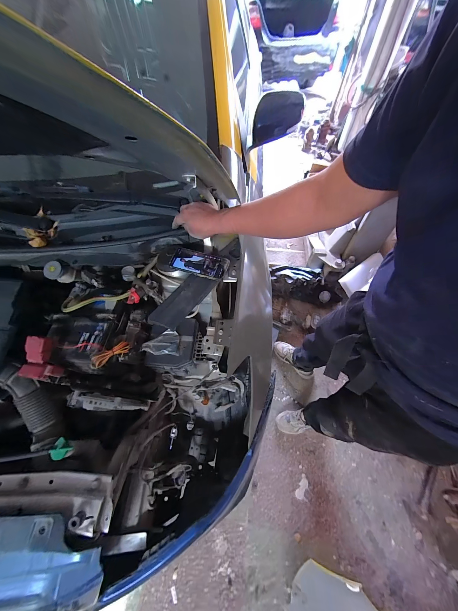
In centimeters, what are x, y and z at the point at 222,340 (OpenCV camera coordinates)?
(-1.6, 9.2, 56.1)

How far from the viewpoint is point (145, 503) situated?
0.621m

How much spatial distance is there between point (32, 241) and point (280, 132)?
895 millimetres

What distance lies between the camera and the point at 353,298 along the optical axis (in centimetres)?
60.9

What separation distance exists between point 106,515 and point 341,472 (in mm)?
1066

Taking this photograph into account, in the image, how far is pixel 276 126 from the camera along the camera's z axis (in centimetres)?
77.8

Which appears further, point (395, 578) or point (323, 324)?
point (395, 578)

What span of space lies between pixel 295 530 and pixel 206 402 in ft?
2.631

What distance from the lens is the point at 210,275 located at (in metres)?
0.592

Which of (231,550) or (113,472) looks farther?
(231,550)

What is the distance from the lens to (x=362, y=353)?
0.386 m

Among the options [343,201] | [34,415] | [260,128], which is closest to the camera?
[343,201]

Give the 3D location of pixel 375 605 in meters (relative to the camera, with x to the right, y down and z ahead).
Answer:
(0.554, 1.138, 0.812)

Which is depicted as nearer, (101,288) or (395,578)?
(101,288)

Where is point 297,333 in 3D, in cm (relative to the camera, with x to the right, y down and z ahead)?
(44.4, 18.2, 139.5)

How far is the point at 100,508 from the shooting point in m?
0.451

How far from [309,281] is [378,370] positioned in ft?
3.593

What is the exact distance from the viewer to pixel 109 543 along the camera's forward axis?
0.569m

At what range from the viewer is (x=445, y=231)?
0.640 feet

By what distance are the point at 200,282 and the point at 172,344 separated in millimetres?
192

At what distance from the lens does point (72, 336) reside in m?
0.659

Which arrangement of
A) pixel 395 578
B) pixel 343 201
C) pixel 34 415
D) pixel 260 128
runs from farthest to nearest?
1. pixel 395 578
2. pixel 260 128
3. pixel 34 415
4. pixel 343 201

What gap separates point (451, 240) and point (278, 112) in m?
0.831
